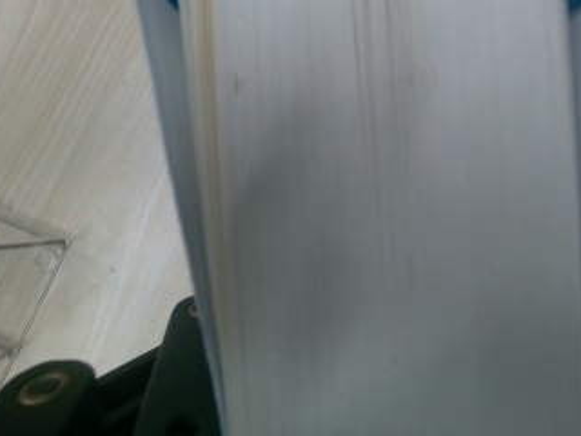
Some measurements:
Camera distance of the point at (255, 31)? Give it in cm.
5.4 centimetres.
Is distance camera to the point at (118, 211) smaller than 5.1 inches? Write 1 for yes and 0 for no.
0
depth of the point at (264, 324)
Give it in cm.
5.8 centimetres.
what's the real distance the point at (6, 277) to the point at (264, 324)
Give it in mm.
280 millimetres.
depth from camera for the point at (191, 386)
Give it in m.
0.065 metres.
